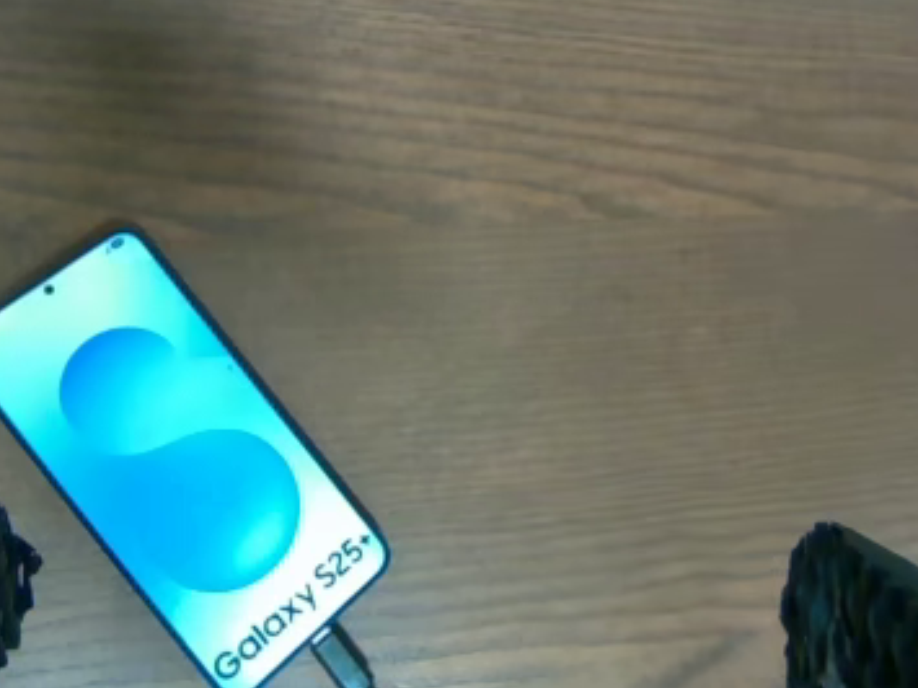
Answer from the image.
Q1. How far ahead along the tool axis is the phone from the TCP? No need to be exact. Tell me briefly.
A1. Depth-wise, along the approach, the phone lies in front of the fingers by 16 centimetres.

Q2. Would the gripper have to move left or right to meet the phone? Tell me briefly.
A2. Relative to the end effector, the phone falls on the left.

